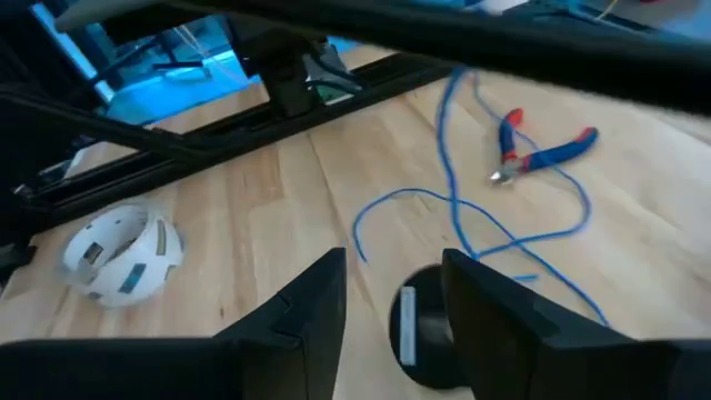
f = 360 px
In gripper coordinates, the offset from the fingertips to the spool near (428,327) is 0.034 m right, 0.109 m down and 0.101 m forward.
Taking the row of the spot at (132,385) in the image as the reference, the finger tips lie above it.
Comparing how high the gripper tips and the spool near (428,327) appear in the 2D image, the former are higher.
